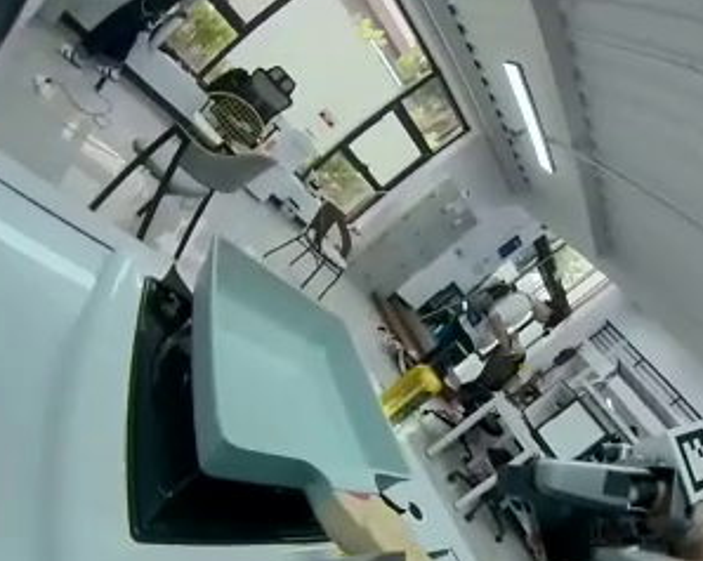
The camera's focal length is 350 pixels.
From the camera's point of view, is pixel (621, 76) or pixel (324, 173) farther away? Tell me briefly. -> Pixel (324, 173), I'd say.
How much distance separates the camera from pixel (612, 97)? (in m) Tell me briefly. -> Close to 2.15 m.
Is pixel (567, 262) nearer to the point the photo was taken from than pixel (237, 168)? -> nope
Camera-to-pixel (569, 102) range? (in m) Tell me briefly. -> Estimated at 2.60 m.
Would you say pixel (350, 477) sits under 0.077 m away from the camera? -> nope
